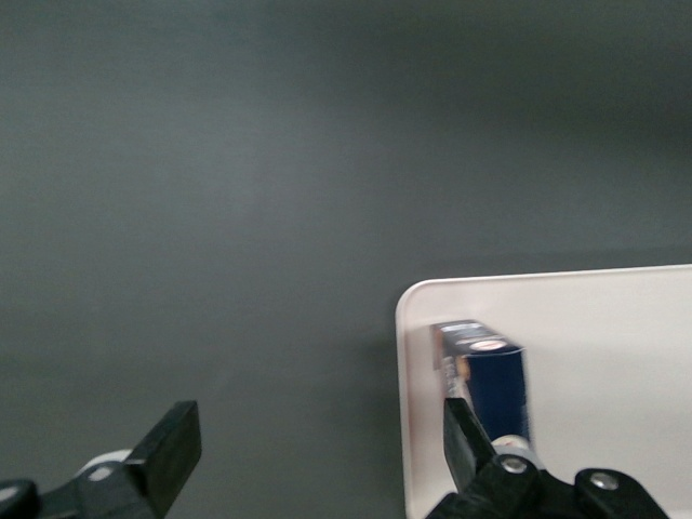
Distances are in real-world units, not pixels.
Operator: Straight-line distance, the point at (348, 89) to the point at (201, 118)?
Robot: 149 mm
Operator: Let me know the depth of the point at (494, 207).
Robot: 418 mm
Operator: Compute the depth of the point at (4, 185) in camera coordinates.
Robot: 418 mm
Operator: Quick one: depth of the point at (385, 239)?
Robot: 420 mm
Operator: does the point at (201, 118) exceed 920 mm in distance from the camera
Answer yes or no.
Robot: no
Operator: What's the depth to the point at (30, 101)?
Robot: 415 mm
